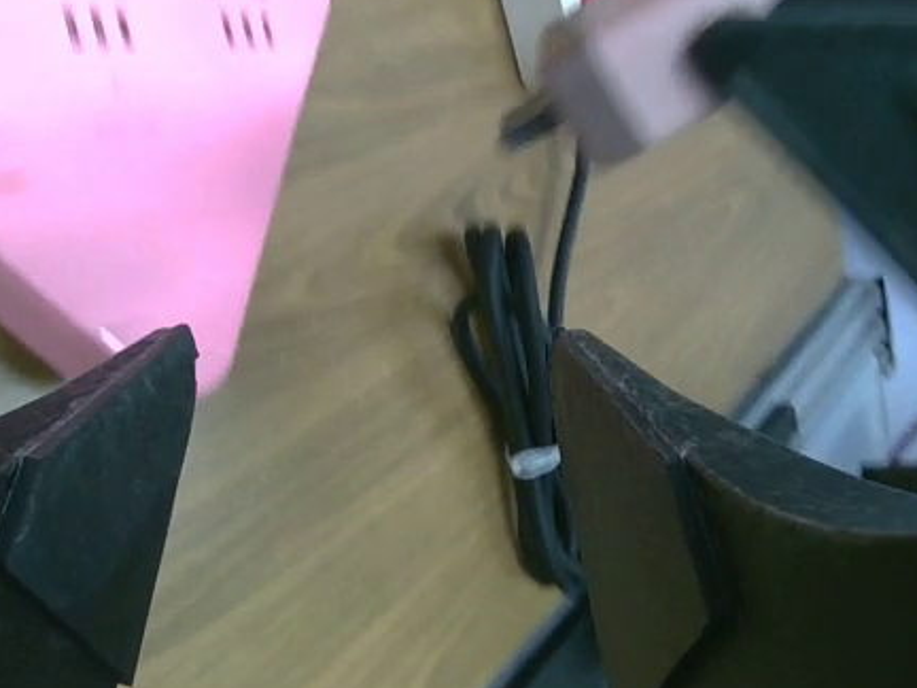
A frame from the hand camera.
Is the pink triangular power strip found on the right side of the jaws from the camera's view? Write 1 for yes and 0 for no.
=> 0
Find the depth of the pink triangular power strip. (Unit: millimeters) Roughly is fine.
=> 179mm.
